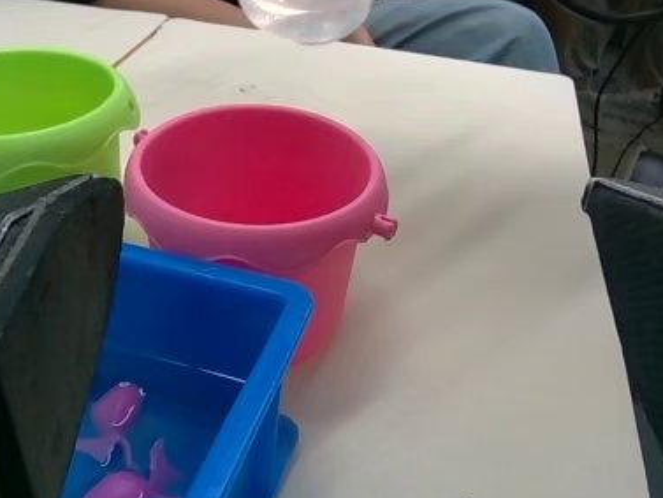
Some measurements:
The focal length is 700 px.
What's the camera's distance to the spot at [169, 34], in mm? A rough figure will do. Number only.
728
If I'm looking through this camera, how far away is the spot at [199, 256], in mm? A rough figure will do. Number only.
272
how far is the spot at [36, 252] from the spot at [169, 34] in real life
Answer in mm. A rough figure will do. Number only.
716
I want to know how far the spot at [326, 372] is from the spot at [199, 256]. Answer in mm. A rough figure will do. Number only.
95
What's the straight distance from the spot at [614, 257] over to the spot at [503, 271], in mm? A rough figure will do. Number only.
313
So how far away from us is the spot at [36, 252] in this picture, in mm? A rough figure will do. Number only.
66
